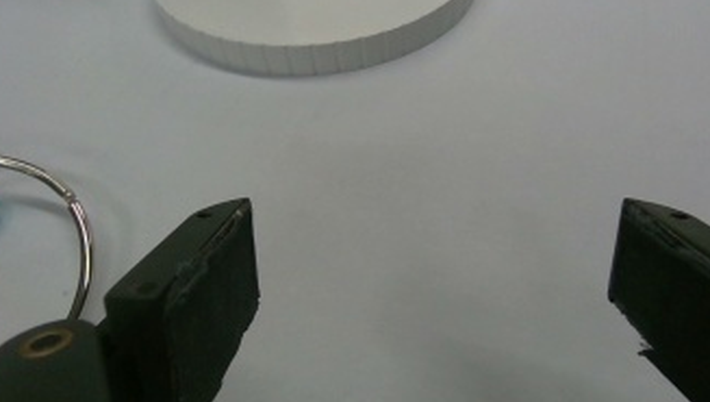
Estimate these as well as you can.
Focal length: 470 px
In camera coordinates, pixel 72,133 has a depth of 195 millimeters.
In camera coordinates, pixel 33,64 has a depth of 224 millimeters.
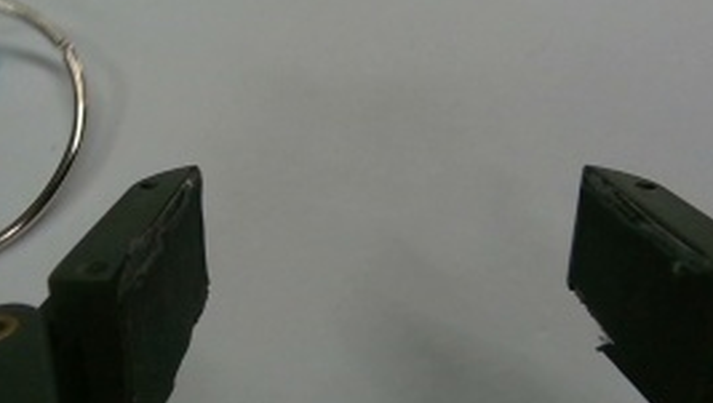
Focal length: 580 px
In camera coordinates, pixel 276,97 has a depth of 174 millimeters.
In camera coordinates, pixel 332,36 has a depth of 187 millimeters.
